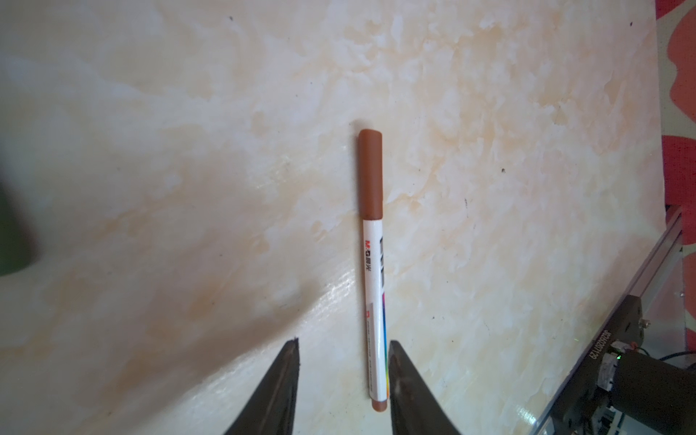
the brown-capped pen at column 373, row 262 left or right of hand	right
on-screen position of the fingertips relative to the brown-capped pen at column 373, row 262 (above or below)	below
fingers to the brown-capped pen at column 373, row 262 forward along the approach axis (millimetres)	42
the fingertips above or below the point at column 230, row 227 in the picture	below
